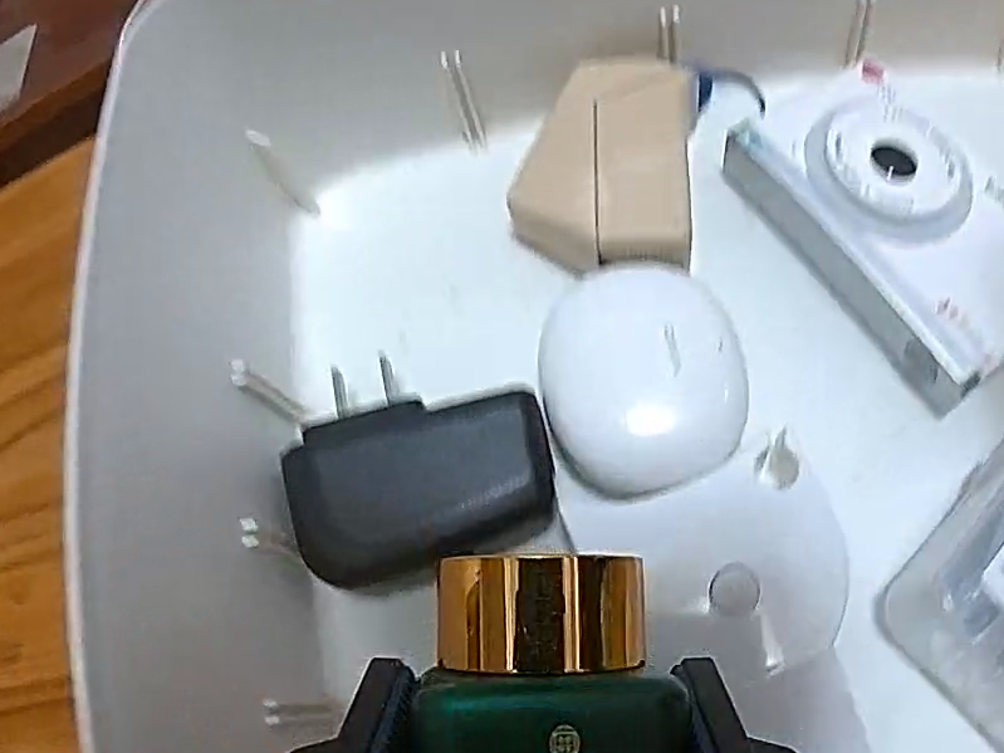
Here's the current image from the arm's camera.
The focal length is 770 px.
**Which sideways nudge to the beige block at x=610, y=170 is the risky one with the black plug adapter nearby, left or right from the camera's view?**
left

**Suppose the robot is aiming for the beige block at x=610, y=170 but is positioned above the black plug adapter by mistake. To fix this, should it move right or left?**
right

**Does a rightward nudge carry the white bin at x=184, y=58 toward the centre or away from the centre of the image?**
toward the centre

